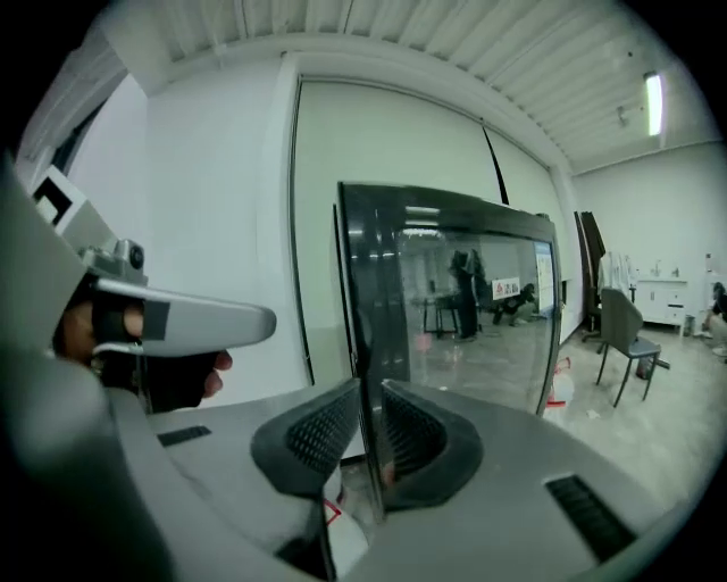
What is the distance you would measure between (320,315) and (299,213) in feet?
1.662

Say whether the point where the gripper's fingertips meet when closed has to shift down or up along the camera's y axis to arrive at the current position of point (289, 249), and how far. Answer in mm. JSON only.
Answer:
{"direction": "up", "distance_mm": 255}

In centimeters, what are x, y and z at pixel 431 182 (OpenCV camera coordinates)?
(42.3, -74.2, 98.8)

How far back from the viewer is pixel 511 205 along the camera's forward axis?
48.32 inches

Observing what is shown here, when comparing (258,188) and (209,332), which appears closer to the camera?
(209,332)

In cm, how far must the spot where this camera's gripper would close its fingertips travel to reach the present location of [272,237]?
63.3

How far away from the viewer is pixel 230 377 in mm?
566

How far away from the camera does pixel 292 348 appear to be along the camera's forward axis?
0.645 m

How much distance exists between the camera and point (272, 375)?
62.1 centimetres

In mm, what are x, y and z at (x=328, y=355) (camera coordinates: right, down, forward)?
(-188, 298, 801)

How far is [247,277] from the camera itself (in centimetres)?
59.1

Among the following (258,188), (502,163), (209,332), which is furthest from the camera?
(502,163)

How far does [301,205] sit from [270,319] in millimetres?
843

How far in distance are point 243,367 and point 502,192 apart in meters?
2.254

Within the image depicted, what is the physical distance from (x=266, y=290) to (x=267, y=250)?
0.151 metres

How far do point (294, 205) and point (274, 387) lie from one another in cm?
83.5

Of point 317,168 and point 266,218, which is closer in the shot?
point 266,218

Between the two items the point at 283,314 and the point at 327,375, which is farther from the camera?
the point at 327,375

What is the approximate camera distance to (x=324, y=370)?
0.794 meters

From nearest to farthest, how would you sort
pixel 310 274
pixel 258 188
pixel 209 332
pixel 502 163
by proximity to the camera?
pixel 209 332, pixel 258 188, pixel 310 274, pixel 502 163

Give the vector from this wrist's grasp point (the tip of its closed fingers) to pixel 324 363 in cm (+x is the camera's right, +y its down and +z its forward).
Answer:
(-20.3, 28.5, 68.7)

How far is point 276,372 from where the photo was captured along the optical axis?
0.625 m

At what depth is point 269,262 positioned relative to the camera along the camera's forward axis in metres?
0.572

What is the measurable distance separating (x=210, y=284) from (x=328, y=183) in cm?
73.1

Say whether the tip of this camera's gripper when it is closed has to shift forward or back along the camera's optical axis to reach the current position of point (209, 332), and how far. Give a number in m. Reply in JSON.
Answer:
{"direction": "back", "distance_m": 0.039}

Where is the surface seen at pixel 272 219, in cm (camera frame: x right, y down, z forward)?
(-35.5, -27.6, 56.4)

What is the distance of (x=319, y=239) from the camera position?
0.791 metres
